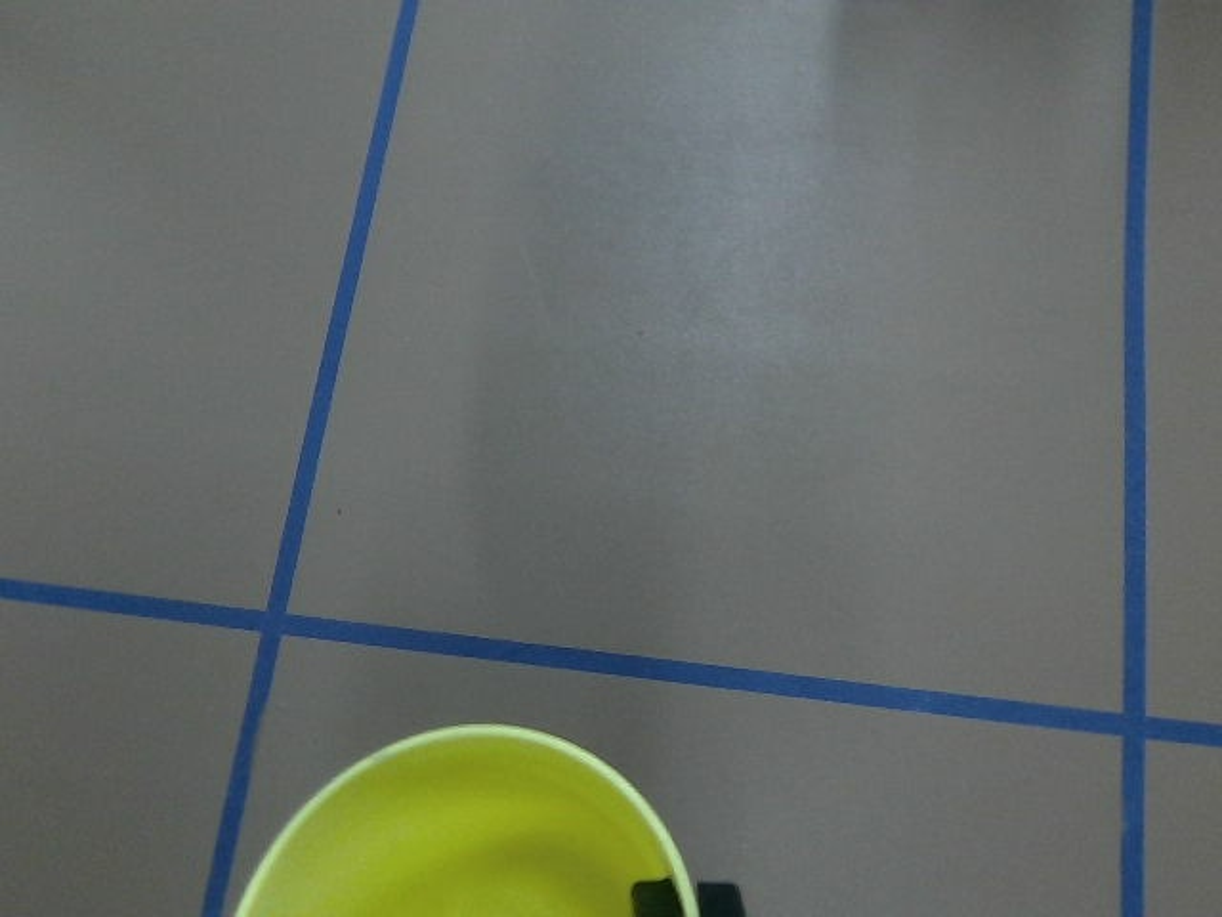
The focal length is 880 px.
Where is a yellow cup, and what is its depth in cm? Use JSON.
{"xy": [464, 820], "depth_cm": 21.2}
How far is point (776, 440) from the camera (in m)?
0.435
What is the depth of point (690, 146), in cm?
47.4
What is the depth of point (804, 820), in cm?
39.6
